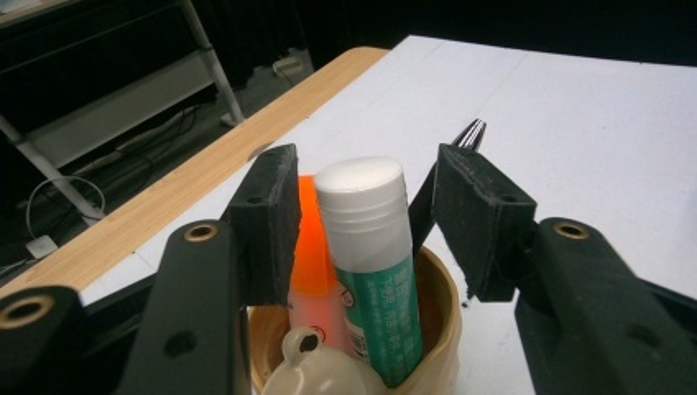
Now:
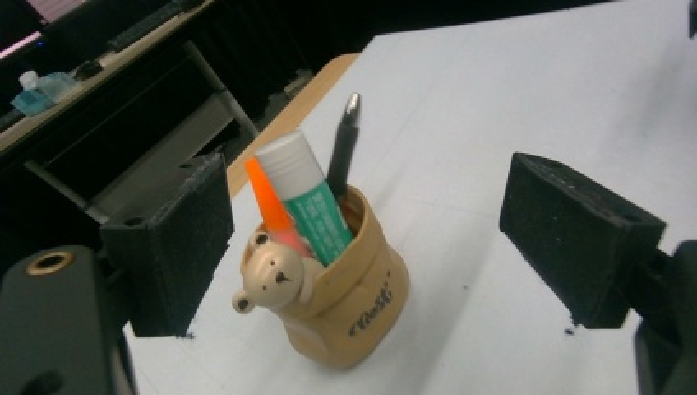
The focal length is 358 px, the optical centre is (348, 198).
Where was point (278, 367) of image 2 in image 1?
out of view
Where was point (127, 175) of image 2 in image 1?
[79, 116]
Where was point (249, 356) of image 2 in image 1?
out of view
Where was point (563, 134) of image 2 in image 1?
[648, 213]
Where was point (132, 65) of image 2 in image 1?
out of view
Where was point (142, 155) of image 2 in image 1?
[101, 98]
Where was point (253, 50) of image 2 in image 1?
[250, 15]
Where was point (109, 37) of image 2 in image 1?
out of view
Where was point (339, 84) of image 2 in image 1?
[362, 80]
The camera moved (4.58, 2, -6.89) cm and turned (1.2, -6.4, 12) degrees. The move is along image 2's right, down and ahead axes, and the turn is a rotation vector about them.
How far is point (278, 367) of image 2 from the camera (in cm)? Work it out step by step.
Match in image 1: out of view, so can't triangulate
Depth by eye ≈ 22.9 cm
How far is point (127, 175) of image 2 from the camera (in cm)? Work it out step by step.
Match in image 1: (79, 116)
Lens distortion: small
Corrected for the turn = (79, 116) rotated by (-1.2, 6.4, -12) degrees = (128, 179)
Disparity in y = 179 − 175 = 4 px, too small to triangulate
Depth by eye ≈ 147.7 cm
